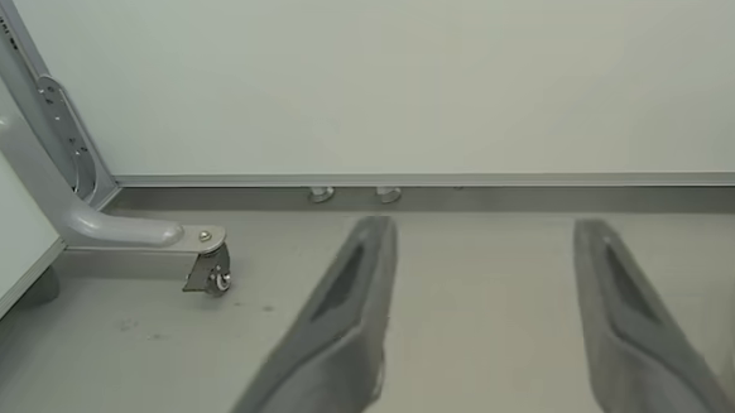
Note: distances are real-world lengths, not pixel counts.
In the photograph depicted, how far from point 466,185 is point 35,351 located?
56.0 cm

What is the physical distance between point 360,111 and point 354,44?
0.087m

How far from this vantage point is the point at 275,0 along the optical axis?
0.696m

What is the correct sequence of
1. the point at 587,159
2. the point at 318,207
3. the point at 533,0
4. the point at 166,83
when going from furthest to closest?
1. the point at 318,207
2. the point at 166,83
3. the point at 587,159
4. the point at 533,0

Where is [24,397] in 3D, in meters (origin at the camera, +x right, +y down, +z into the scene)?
(-0.378, 0.212, 0.750)

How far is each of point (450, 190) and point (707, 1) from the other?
428 mm

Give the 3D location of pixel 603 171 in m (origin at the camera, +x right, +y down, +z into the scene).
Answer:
(0.287, -0.043, 0.720)

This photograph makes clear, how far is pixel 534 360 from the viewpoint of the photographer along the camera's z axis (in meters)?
0.629

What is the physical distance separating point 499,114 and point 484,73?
0.178ft

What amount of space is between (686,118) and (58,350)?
0.787 meters

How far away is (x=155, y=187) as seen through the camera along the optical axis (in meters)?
0.936

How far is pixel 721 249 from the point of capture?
0.682 m

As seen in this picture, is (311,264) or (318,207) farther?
(318,207)

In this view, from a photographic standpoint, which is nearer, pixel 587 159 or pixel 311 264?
pixel 587 159

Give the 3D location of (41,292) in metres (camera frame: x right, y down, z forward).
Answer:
(-0.416, 0.110, 0.862)

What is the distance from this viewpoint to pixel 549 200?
2.695 ft

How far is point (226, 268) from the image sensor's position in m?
0.804

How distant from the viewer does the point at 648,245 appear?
0.712 m

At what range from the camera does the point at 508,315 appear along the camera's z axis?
0.682 m

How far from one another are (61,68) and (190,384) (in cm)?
43.4

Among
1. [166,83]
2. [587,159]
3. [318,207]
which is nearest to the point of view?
[587,159]

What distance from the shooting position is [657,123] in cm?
66.2
